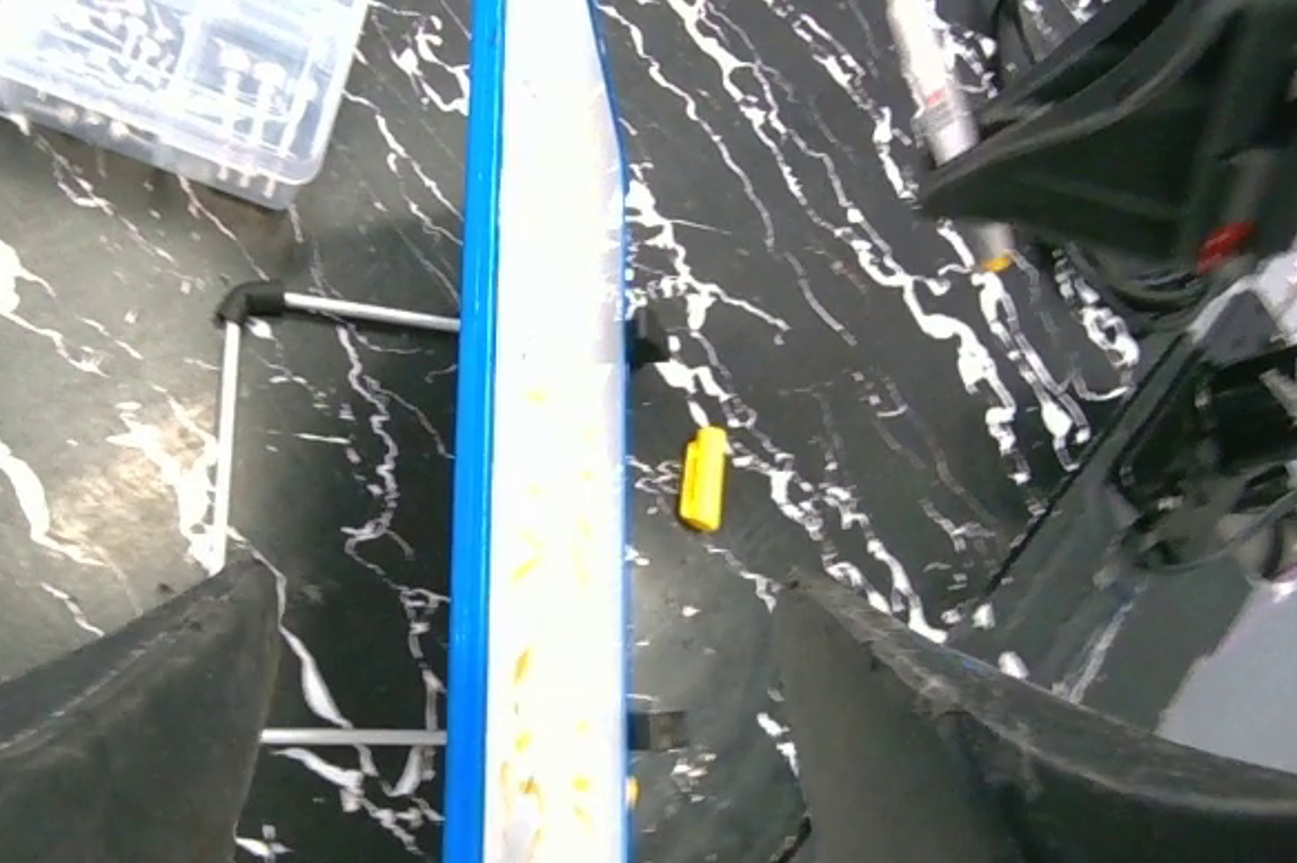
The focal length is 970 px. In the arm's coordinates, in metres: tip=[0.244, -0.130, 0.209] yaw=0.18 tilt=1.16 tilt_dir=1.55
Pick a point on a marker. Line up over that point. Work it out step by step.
Marker: pixel (951, 130)
Spot straight below the gripper: (508, 581)
Gap right in the image ≈ 0.165 m
Gap up in the image ≈ 0.153 m
Image right, in the arm's axes = (cos(yaw), sin(yaw)) = (cos(0.18), sin(0.18)) = (0.984, 0.179)
Image up, in the arm's axes = (-sin(yaw), cos(yaw)) = (-0.179, 0.984)
Move = gap right × image right + gap up × image up = 0.165 × (0.984, 0.179) + 0.153 × (-0.179, 0.984) = (0.135, 0.180) m
Goal = tip + move = (0.244, -0.130) + (0.135, 0.180) = (0.379, 0.050) m
Length of the move = √(0.135² + 0.180²) = 0.225 m
Lined up before the move (within 0.02 m)? 0.225 ≥ 0.02, so no
